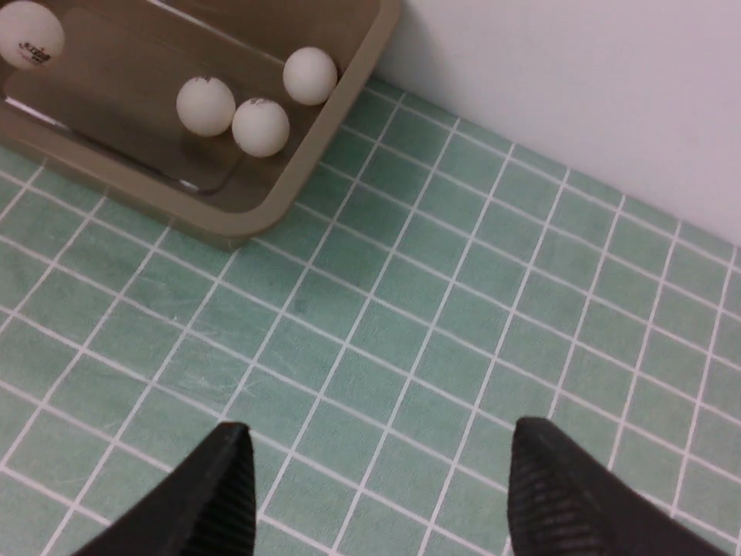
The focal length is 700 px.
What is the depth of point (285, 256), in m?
0.478
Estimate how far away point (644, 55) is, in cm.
44.8
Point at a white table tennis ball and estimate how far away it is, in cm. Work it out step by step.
Position in the image: (309, 74)
Endpoints: (297, 100), (322, 50)
Apparent size = √((322 - 297)² + (100 - 50)²) = 56 px
Real size ≈ 3.9 cm
Distance from the camera = focal length · real size / apparent size = 700 · 3.9 / 56 = 48.8 cm
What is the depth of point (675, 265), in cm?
53.2
